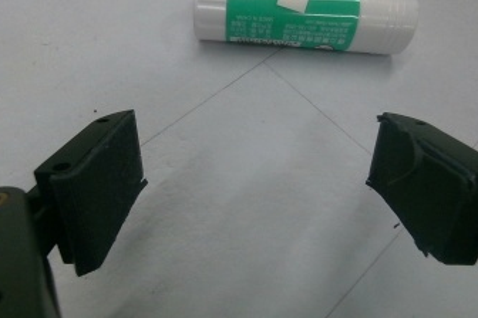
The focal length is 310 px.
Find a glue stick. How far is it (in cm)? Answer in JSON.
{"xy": [305, 20], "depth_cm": 13.0}
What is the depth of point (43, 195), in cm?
6.9
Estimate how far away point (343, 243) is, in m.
0.11
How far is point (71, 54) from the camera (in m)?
0.14
